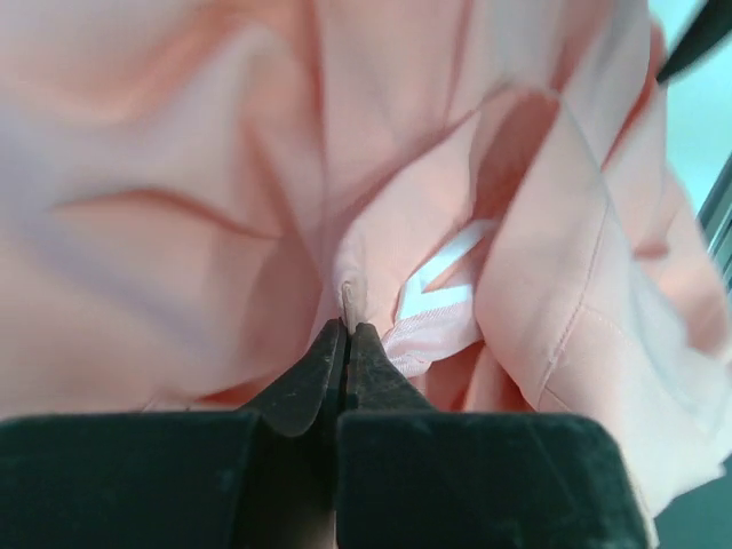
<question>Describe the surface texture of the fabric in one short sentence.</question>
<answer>The fabric is smooth and soft-looking, with many folds and creases.</answer>
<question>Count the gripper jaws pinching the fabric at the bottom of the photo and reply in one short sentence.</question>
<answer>There are two gripper jaws pinching the fabric.</answer>
<question>how far away is the point at column 332, row 352 from the spot located at column 230, row 230
(in cm) Digits only.</question>
<answer>8.8</answer>
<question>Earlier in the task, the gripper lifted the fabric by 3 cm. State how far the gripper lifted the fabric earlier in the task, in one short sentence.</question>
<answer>The gripper lifted the fabric by 3 cm.</answer>
<question>Estimate how far from the lens the spot located at column 230, row 230 is. (in cm) Digits only.</question>
<answer>17.7</answer>
<question>quick check: the point at column 496, row 494 or the point at column 439, row 82 closer to cam?</question>
<answer>point at column 496, row 494</answer>
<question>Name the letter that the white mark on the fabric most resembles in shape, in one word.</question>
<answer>V</answer>
